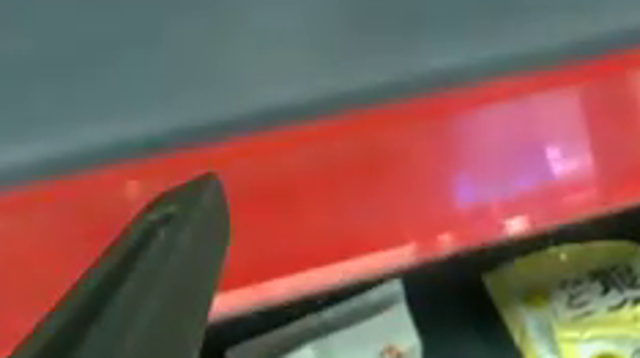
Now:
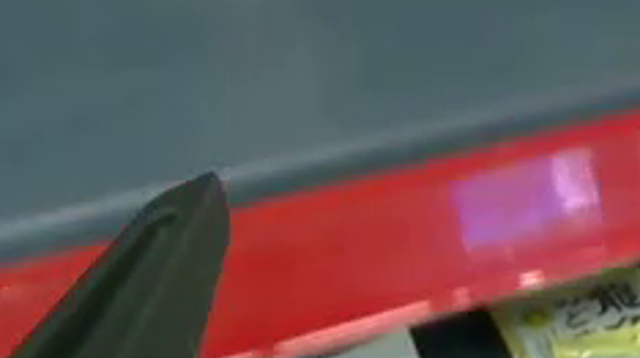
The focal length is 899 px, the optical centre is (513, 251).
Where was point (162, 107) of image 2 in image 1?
[155, 42]
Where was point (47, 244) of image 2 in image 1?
[34, 172]
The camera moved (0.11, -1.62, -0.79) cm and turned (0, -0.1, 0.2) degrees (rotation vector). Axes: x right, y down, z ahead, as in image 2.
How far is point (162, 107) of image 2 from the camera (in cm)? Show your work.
In image 1: (155, 42)
Lens distortion: small
Without the rotation = (155, 42) rotated by (0, 0.1, -0.2) degrees = (156, 43)
Shift in y = 43 - 107 = -64 px
Pixels from centre = 43 - 251 = -208 px
Depth = (focal length * move down - pixels from centre * move ahead) / shift = (899 * (-1.62) - (-208) * (-0.79)) / (-64) = (-1456.38 - 164.32) / (-64) = -1620.7 / (-64) = 25.3 cm
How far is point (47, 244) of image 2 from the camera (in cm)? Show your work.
In image 1: (34, 172)
Lens distortion: small
Without the rotation = (34, 172) rotated by (0, 0.1, -0.2) degrees = (36, 174)
Shift in y = 174 - 244 = -70 px
Pixels from centre = 174 - 251 = -77 px
Depth = (focal length * move down - pixels from centre * move ahead) / shift = (899 * (-1.62) - (-77) * (-0.79)) / (-70) = (-1456.38 - 60.83) / (-70) = -1517.21 / (-70) = 21.7 cm
